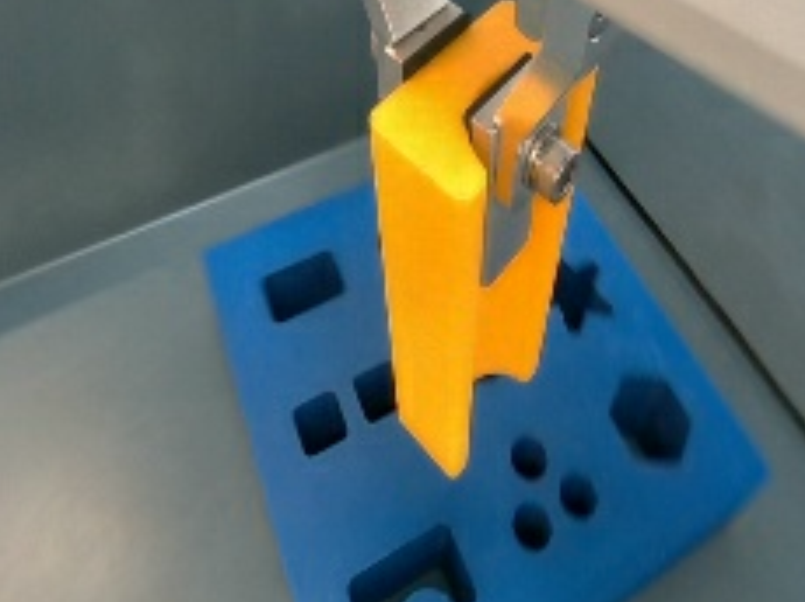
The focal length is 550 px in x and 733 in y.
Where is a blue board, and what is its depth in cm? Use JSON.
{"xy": [421, 600], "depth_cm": 23.7}
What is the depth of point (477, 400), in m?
0.282
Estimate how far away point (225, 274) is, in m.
0.311
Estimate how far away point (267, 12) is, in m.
0.369
